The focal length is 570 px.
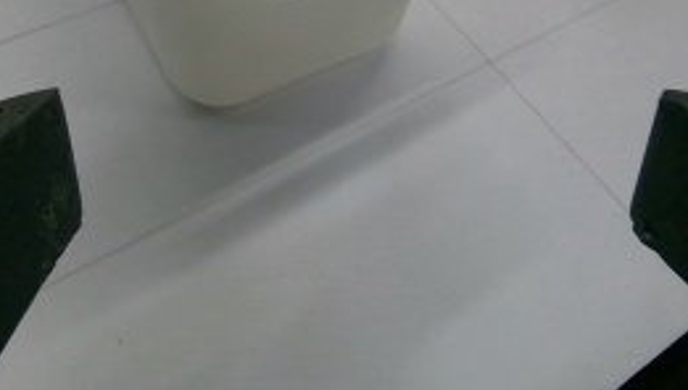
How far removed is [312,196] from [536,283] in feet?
0.24

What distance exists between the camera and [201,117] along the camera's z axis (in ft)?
0.63

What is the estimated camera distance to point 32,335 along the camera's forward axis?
0.504 ft

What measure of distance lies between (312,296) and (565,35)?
14.7 cm

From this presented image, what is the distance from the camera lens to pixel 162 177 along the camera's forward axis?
7.05 inches

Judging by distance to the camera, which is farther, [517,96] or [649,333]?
[517,96]

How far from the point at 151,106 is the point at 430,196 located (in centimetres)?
9.8

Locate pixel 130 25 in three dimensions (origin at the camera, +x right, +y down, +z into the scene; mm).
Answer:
(-79, -63, 205)

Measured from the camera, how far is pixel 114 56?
0.649 ft

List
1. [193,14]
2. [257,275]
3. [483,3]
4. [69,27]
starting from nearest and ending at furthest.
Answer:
[193,14]
[257,275]
[69,27]
[483,3]

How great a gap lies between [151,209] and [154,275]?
2.1cm

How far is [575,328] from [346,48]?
0.11m

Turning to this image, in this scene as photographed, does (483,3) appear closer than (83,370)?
No

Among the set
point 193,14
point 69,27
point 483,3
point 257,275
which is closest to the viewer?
point 193,14

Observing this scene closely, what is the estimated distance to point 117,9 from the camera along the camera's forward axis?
0.21m

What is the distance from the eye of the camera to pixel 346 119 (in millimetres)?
197

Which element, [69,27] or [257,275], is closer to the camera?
[257,275]

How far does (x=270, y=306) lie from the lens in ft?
0.54

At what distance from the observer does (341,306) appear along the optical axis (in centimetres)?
16.8

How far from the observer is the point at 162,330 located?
0.16 metres

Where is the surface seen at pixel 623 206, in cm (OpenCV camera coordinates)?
(9.3, 0.4, 19.5)

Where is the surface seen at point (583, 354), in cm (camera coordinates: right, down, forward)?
(6.9, 4.6, 17.0)

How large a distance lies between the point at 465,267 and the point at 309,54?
0.08 m
